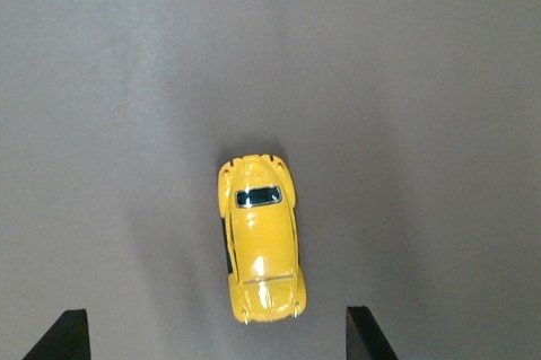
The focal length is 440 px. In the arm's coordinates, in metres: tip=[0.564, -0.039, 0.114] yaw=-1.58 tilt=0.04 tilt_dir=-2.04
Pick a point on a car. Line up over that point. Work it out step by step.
Car: at (256, 190)
Spot straight below the gripper: (221, 226)
Error right in the image ≈ 0.021 m
Error up in the image ≈ 0.025 m
Image right, in the arm's axes = (cos(yaw), sin(yaw)) = (cos(-1.58), sin(-1.58)) = (-0.009, -1.000)
Image up, in the arm's axes = (-sin(yaw), cos(yaw)) = (1.000, -0.009)
Move = error right × image right + error up × image up = 0.021 × (-0.009, -1.000) + 0.025 × (1.000, -0.009) = (0.025, -0.021) m
New position = tip + move = (0.564, -0.039) + (0.025, -0.021) = (0.589, -0.060) m
Length of the move = √(0.025² + (-0.021)²) = 0.033 m
Already lined up (within 0.02 m)? 0.033 ≥ 0.02, so no
